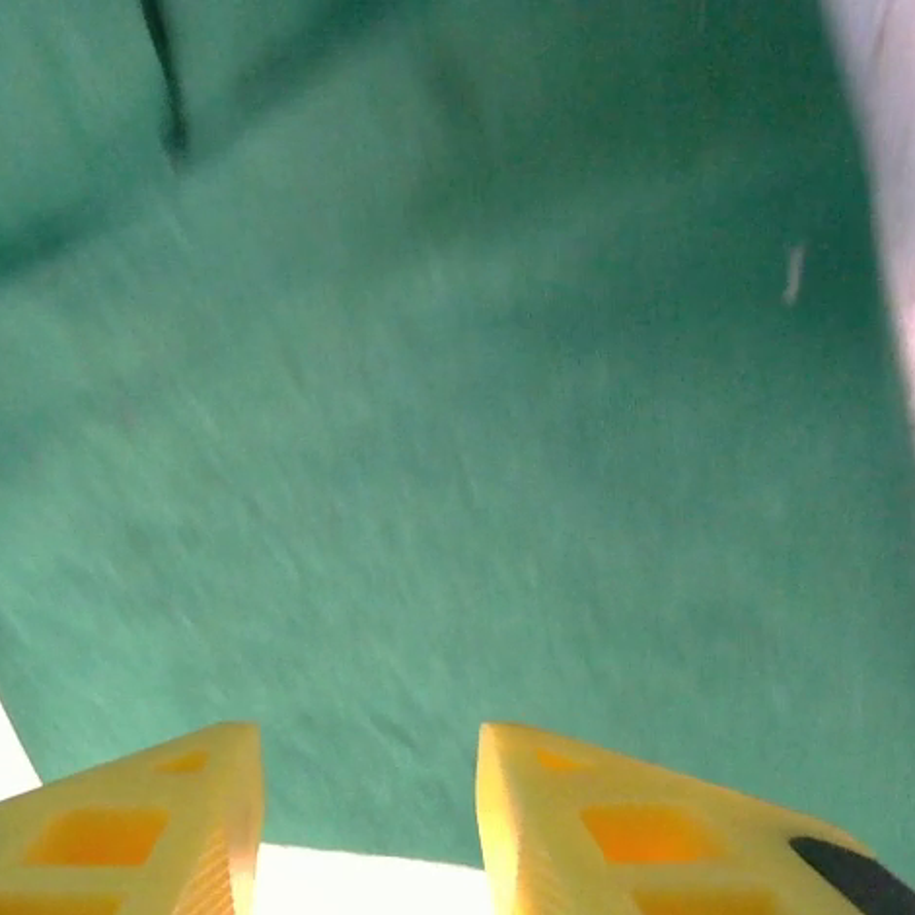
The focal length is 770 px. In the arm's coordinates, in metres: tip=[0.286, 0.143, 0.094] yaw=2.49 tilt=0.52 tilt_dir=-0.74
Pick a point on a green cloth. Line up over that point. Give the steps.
Green cloth: pixel (378, 423)
Going straight down, the gripper lands at: (569, 493)
Offset right in the image ≈ -0.047 m
Offset up in the image ≈ 0.008 m
Image right, in the arm's axes = (cos(yaw), sin(yaw)) = (cos(2.49), sin(2.49)) = (-0.795, 0.606)
Image up, in the arm's axes = (-sin(yaw), cos(yaw)) = (-0.606, -0.795)
Move = offset right × image right + offset up × image up = -0.047 × (-0.795, 0.606) + 0.008 × (-0.606, -0.795) = (0.033, -0.035) m
New position = tip + move = (0.286, 0.143) + (0.033, -0.035) = (0.319, 0.108) m
Distance to move = √(0.033² + (-0.035)²) = 0.048 m
Already lined up (within 0.02 m)? 0.048 ≥ 0.02, so no
